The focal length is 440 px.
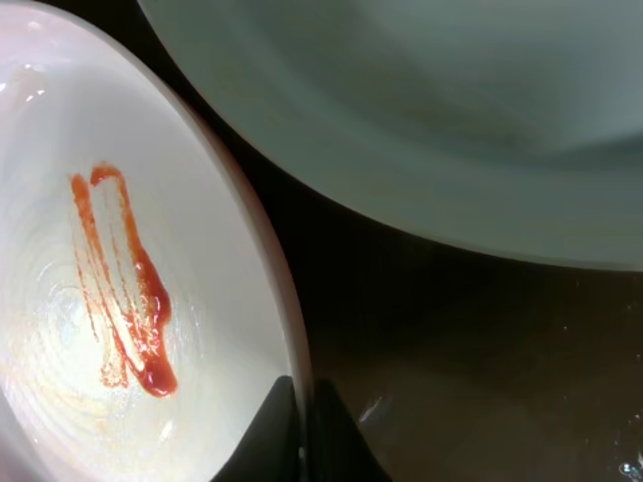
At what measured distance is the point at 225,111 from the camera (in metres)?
0.082

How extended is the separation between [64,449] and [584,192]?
187 millimetres

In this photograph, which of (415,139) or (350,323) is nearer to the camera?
(415,139)

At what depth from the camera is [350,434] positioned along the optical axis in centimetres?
6.8

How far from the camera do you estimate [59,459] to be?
0.162 meters

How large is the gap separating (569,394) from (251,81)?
92 millimetres

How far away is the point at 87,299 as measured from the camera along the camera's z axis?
137 millimetres

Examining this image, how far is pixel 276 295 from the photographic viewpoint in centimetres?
10.4

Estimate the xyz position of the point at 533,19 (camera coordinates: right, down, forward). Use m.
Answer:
(0.038, -0.039, 0.078)

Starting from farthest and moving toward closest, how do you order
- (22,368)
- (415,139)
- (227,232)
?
(22,368)
(227,232)
(415,139)

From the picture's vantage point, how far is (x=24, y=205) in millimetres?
144

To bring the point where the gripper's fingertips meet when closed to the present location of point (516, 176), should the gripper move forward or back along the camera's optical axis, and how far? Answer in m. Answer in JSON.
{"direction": "back", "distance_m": 0.021}

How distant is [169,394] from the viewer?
128 millimetres

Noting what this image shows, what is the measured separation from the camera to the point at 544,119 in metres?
0.080

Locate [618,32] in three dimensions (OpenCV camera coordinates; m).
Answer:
(0.049, -0.034, 0.073)

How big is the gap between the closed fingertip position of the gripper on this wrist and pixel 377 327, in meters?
0.026

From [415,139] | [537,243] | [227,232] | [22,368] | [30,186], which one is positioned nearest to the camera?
[537,243]

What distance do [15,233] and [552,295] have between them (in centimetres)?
16.8

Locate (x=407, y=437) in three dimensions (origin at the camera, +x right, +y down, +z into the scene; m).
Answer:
(0.022, 0.050, 0.112)

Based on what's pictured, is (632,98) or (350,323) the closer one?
(632,98)

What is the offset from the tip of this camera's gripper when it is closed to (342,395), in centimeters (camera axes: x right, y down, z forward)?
(1.0, 0.7, 2.3)

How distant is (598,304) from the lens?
0.085m

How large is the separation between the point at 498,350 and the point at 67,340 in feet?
0.451

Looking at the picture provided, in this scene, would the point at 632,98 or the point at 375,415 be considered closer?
the point at 632,98

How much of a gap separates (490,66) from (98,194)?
0.108 m

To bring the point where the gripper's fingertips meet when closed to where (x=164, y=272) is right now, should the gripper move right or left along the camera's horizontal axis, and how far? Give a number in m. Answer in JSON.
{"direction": "left", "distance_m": 0.040}

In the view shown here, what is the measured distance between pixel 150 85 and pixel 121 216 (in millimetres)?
38
